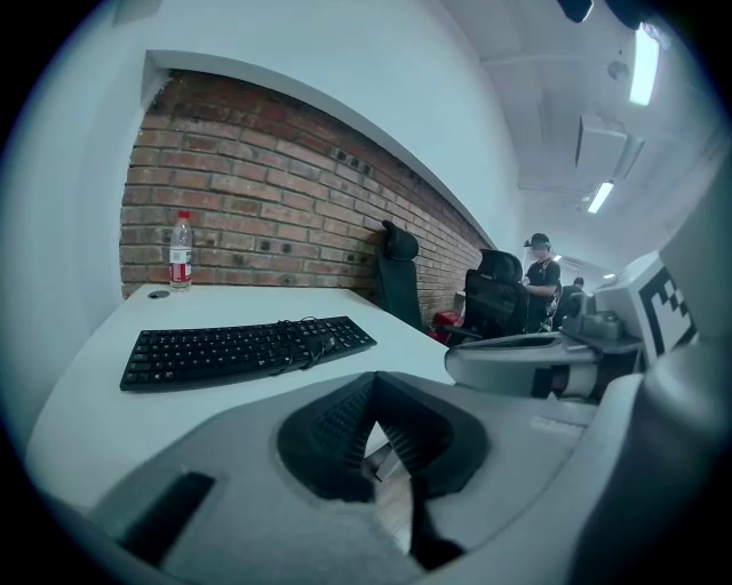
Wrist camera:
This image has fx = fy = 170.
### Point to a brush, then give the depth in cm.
not in this picture

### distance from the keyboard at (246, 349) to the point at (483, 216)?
180.6 centimeters

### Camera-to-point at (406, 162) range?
71.5 centimeters

